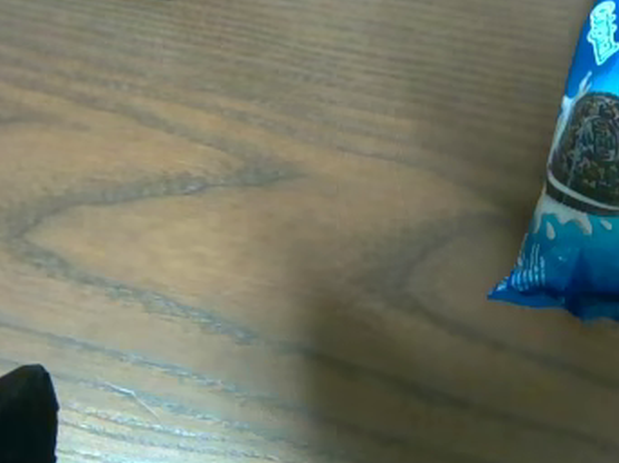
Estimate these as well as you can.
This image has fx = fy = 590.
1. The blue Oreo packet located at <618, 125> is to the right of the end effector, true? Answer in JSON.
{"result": true}
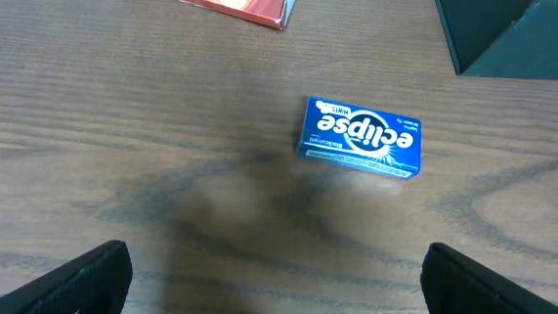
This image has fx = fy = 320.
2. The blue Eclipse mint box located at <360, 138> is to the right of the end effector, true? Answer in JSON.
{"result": true}
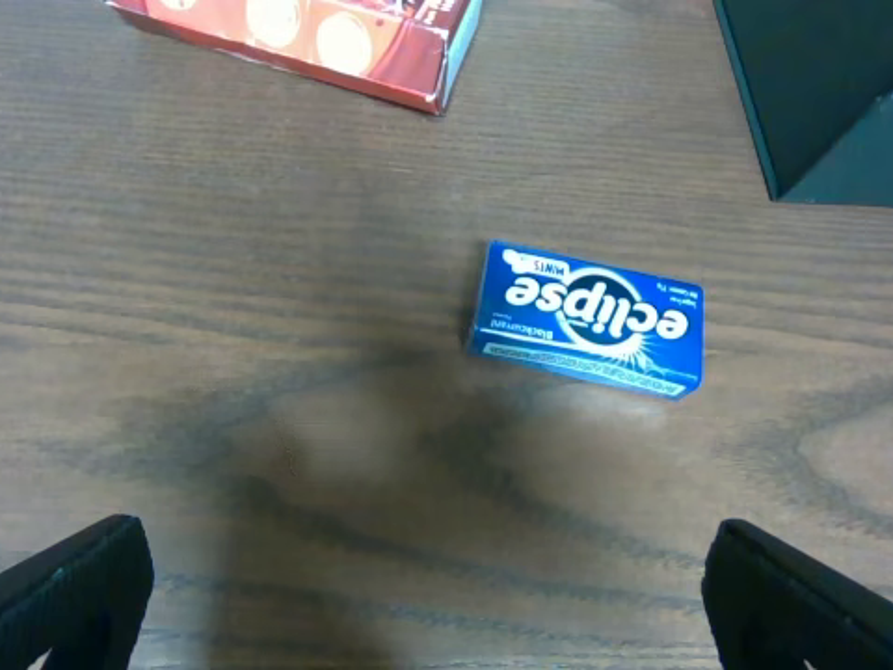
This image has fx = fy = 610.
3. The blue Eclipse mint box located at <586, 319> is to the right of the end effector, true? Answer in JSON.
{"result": true}
